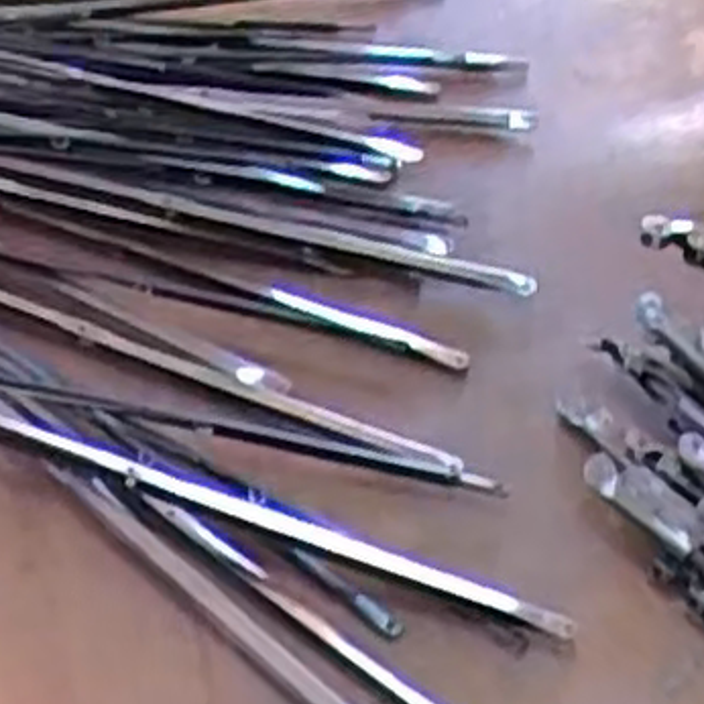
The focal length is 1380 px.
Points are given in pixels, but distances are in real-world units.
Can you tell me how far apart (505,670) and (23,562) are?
0.316 ft

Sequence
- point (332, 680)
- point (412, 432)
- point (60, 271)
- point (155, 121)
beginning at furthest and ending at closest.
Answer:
point (155, 121) > point (60, 271) > point (412, 432) > point (332, 680)

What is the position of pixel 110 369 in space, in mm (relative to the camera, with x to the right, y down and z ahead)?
(-53, 4, 311)

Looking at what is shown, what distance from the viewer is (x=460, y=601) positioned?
265mm

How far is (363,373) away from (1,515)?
0.274ft

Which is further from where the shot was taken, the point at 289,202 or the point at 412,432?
the point at 289,202

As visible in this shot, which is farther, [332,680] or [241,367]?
[241,367]

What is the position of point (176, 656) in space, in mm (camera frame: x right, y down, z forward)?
(-33, 57, 264)

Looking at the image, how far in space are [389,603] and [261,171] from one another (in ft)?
0.441

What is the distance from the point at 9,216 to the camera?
346mm

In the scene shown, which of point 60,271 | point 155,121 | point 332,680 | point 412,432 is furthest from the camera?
point 155,121

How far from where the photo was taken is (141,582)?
27.3 centimetres

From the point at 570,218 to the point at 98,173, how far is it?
12.1 centimetres

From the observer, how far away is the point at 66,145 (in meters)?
0.356

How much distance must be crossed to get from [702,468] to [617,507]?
0.063 ft

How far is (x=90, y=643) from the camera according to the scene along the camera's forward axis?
266 mm

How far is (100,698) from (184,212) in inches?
5.22

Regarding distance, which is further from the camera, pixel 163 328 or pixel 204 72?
pixel 204 72

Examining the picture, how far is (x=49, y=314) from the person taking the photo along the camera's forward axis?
12.77 inches

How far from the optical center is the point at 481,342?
1.050 feet

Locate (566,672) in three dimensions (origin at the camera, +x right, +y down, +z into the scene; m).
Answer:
(0.040, 0.060, 0.259)

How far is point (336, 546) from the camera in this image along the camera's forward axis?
271 mm

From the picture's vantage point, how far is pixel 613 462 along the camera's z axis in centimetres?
28.4
